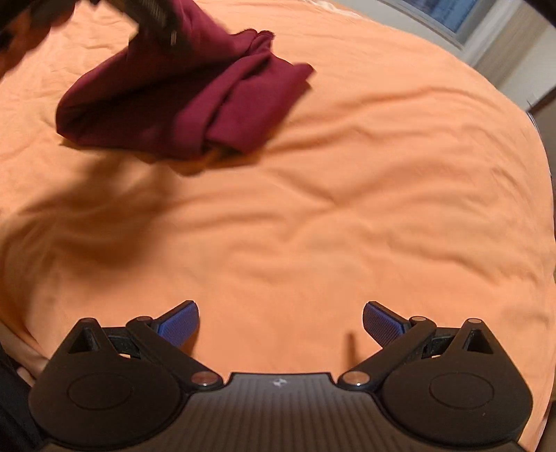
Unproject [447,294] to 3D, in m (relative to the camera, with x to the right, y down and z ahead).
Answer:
(0.153, 0.048, 0.198)

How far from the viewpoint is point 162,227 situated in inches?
7.70

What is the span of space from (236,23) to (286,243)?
486 millimetres

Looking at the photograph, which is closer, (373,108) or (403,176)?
(403,176)

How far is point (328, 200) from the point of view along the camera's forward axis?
0.789 feet

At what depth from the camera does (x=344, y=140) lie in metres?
0.269

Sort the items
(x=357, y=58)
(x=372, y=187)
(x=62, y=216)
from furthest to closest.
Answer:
(x=357, y=58), (x=372, y=187), (x=62, y=216)

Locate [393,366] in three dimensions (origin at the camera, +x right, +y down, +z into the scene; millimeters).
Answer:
(31, 35, 61)

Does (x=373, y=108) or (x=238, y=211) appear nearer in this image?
(x=238, y=211)

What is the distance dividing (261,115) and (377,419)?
0.256 m

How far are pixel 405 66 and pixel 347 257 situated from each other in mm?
448

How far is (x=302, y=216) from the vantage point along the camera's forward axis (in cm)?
22.8

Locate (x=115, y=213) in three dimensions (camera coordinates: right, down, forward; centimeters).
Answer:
(-14.2, -2.5, 18.8)

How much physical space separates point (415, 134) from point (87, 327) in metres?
0.359

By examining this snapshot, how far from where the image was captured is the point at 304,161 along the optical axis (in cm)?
25.2

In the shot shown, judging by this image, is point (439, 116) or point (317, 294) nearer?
point (317, 294)

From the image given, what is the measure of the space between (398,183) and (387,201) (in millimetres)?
29

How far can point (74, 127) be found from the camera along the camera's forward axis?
20.4cm

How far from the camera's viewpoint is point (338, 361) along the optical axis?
0.165 metres

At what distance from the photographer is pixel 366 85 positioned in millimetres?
327

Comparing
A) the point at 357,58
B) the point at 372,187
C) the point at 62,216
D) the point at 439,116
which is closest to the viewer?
the point at 62,216

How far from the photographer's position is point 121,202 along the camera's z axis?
0.637 ft

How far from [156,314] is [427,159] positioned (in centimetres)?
31.5
